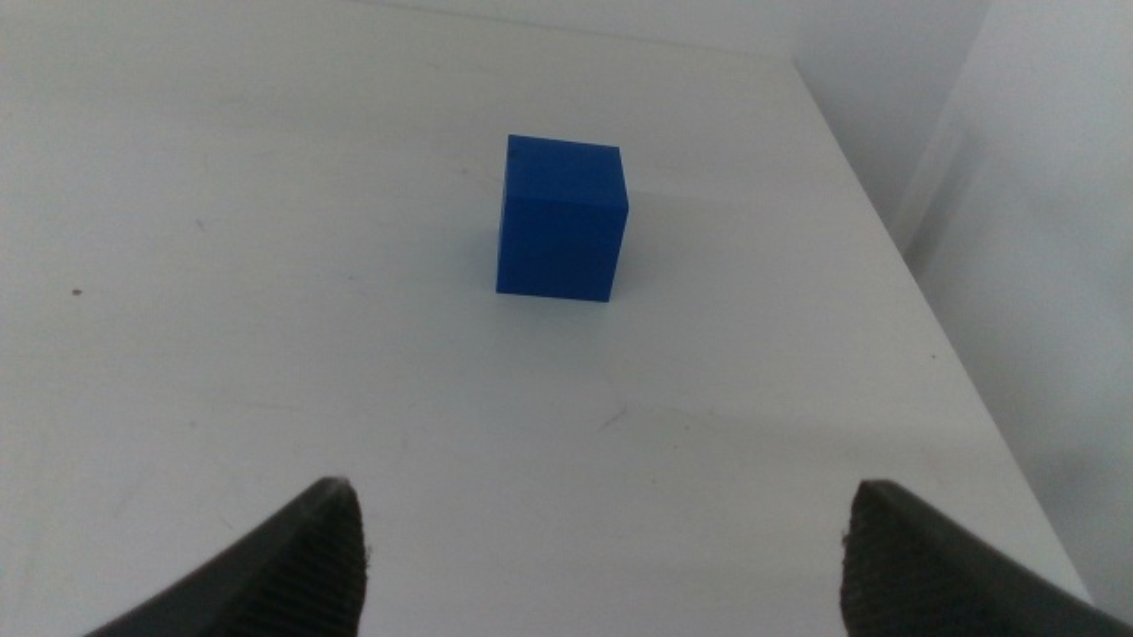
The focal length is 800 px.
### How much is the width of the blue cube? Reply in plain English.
Around 0.052 m across.

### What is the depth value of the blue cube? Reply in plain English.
I'd say 0.334 m.

